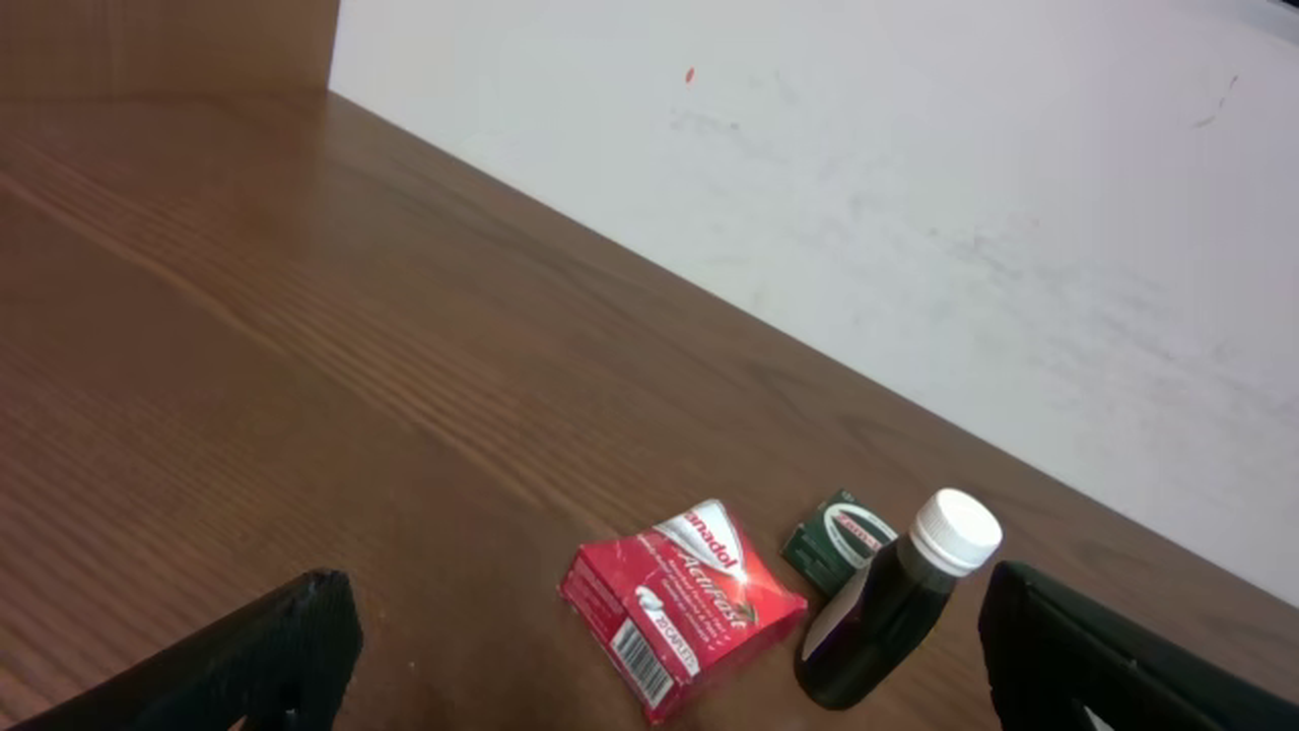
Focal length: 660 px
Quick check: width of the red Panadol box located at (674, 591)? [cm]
8.3 centimeters
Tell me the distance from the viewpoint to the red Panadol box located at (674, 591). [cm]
27.2 centimeters
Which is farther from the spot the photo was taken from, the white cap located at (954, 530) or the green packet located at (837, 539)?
the green packet
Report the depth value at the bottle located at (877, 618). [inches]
10.8 inches
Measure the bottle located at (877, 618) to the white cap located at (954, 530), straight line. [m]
0.051 meters
